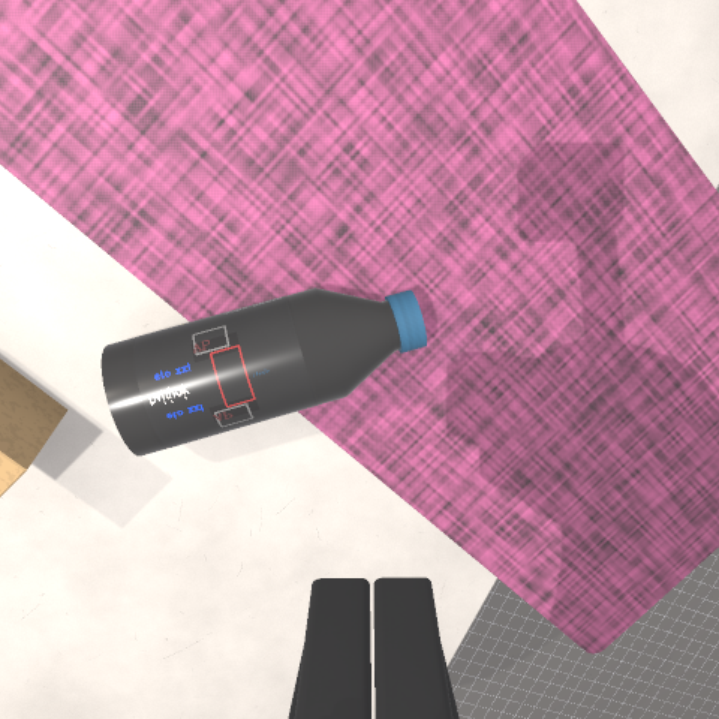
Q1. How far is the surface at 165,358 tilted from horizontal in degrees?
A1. 46

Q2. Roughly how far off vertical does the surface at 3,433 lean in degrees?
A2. 0

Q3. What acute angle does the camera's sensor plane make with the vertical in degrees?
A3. 70

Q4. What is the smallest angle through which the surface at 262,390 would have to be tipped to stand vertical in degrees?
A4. 81

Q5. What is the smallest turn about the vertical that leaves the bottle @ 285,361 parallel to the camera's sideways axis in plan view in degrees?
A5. 14

